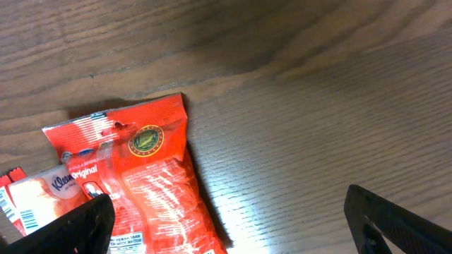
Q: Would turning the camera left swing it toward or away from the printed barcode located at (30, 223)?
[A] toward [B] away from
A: [A] toward
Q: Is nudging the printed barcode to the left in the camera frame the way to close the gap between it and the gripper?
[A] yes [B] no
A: [B] no
